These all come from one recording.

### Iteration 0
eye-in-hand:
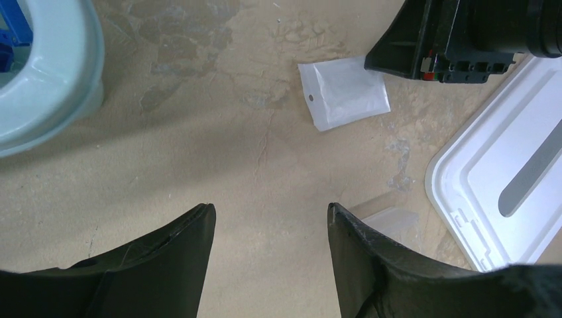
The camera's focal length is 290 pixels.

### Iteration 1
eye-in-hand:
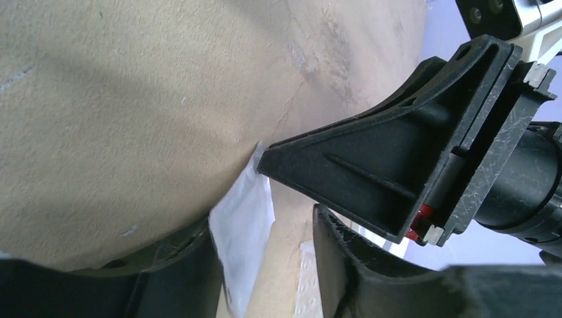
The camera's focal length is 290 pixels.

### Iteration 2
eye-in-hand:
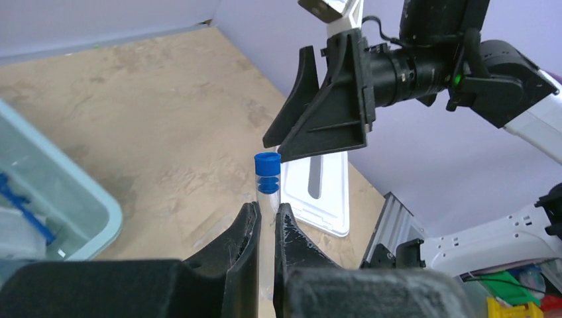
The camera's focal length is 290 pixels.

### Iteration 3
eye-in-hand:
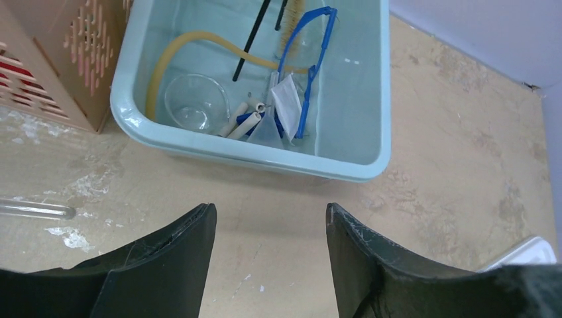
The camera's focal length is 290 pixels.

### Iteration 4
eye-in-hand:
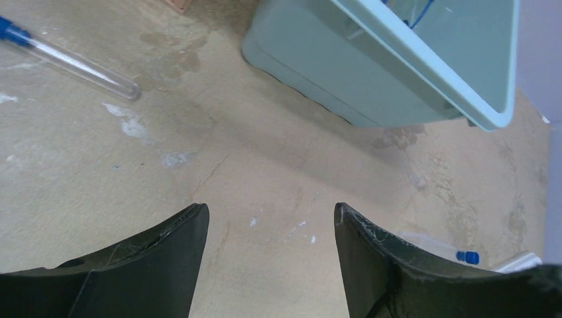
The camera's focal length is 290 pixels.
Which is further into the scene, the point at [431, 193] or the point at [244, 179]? point at [431, 193]
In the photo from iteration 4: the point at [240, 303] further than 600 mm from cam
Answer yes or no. no
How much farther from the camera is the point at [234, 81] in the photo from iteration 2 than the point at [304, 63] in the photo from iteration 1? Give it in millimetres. 520
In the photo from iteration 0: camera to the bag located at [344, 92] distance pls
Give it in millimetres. 269
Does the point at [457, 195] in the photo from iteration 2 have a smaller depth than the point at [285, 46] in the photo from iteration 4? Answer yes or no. no
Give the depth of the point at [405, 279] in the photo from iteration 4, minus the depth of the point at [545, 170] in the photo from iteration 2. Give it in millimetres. -545
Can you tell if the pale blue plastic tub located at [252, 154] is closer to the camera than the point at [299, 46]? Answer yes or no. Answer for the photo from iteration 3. yes
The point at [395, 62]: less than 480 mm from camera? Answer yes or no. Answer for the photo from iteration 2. yes
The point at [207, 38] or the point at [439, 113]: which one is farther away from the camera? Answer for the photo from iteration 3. point at [439, 113]
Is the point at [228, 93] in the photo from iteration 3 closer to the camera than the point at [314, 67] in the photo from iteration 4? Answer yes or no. no
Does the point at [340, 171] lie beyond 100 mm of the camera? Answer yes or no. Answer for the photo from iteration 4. yes
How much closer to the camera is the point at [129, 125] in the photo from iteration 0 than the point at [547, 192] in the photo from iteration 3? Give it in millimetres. 392
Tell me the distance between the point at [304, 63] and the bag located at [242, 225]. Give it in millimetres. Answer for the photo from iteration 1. 126
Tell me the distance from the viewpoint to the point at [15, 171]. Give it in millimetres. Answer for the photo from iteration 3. 255
